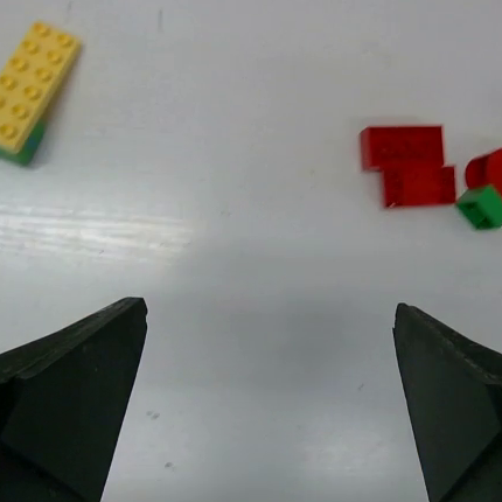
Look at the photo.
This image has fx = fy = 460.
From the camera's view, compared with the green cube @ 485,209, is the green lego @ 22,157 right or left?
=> left
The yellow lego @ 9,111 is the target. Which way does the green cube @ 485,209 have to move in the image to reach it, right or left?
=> left
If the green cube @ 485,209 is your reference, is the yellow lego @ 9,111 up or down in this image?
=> up
